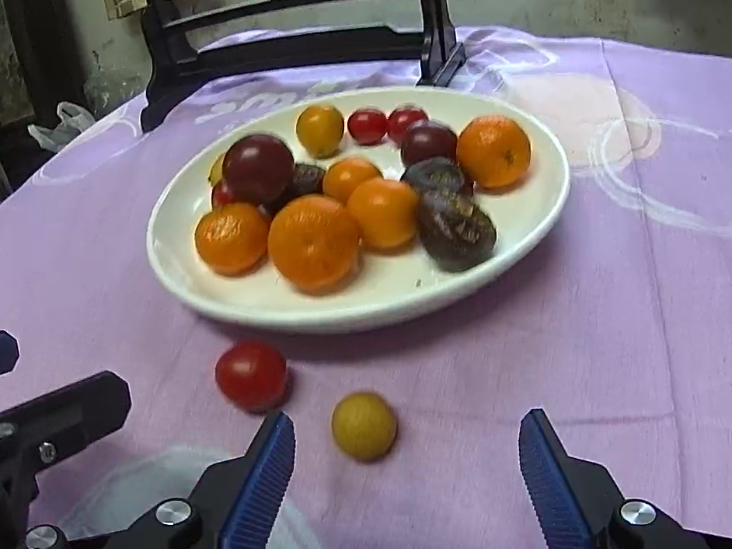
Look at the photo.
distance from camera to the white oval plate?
241 mm
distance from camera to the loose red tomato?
187 mm
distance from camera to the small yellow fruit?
174 mm
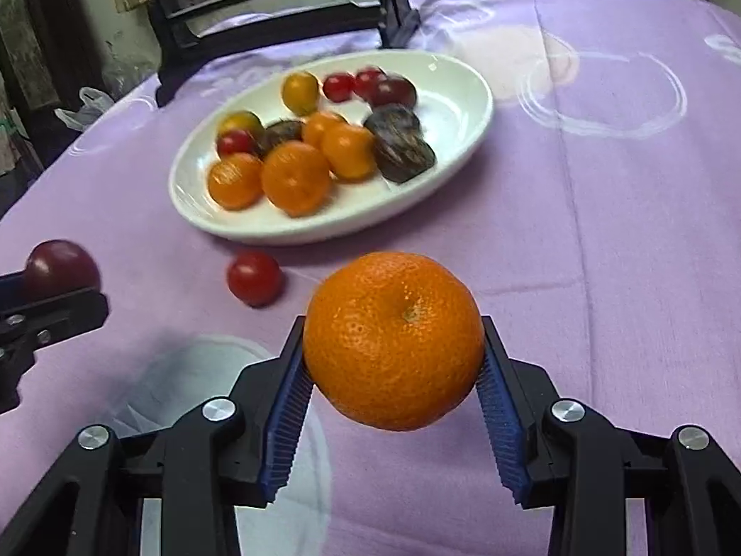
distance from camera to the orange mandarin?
95 mm
